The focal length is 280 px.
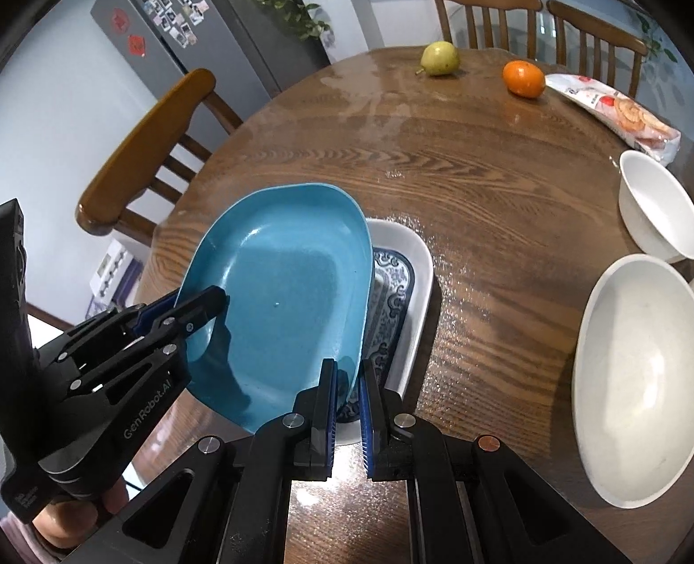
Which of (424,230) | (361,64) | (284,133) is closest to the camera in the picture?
(424,230)

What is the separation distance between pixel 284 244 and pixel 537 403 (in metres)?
0.185

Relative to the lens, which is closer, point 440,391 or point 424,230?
point 440,391

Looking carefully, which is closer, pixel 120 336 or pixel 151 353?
pixel 151 353

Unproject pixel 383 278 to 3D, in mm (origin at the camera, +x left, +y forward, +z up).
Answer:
(-24, 184, 2)

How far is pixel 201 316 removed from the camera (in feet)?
0.450

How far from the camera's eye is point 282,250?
0.536 ft

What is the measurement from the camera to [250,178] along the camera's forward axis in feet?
1.012

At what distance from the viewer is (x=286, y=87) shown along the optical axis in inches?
38.45

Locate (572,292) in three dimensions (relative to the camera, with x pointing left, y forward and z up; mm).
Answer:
(-159, 147, -5)

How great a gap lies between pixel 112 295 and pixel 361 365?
158.6cm

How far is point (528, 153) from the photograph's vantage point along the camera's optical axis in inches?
8.21

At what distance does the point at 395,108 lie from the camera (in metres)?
0.294

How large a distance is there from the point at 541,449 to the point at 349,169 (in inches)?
11.14

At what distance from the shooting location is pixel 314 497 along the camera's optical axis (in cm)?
13.8

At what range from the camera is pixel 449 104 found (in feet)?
0.894

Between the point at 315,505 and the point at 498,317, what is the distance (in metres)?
0.172
